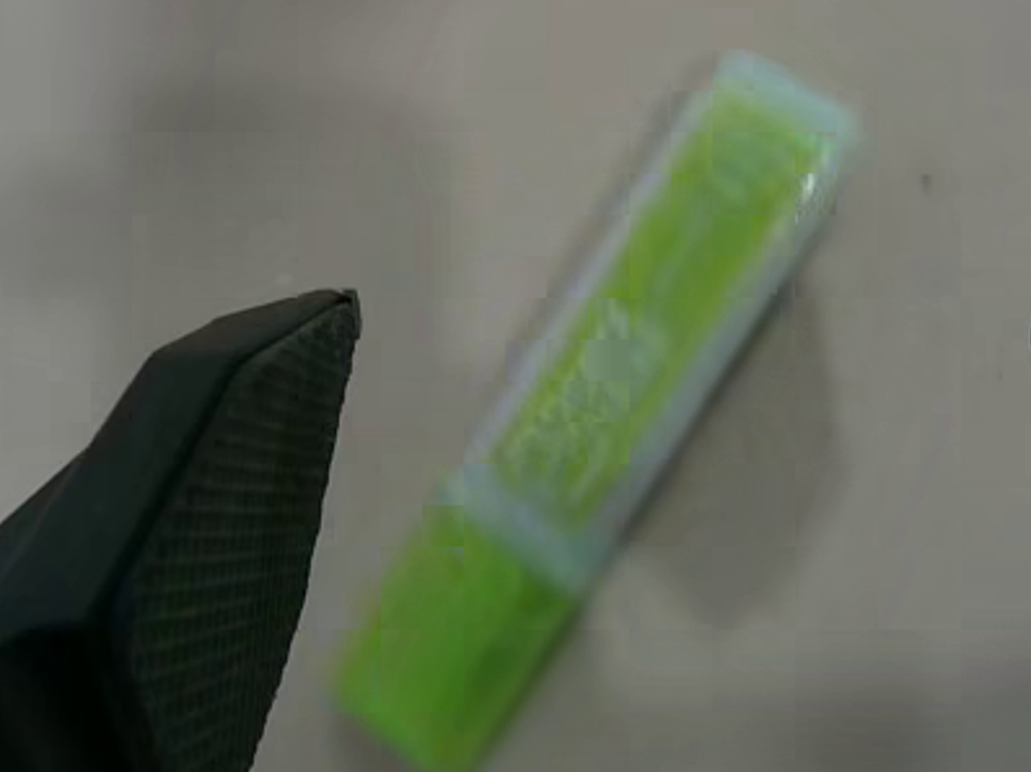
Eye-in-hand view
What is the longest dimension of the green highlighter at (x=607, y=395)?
close to 4.2 inches

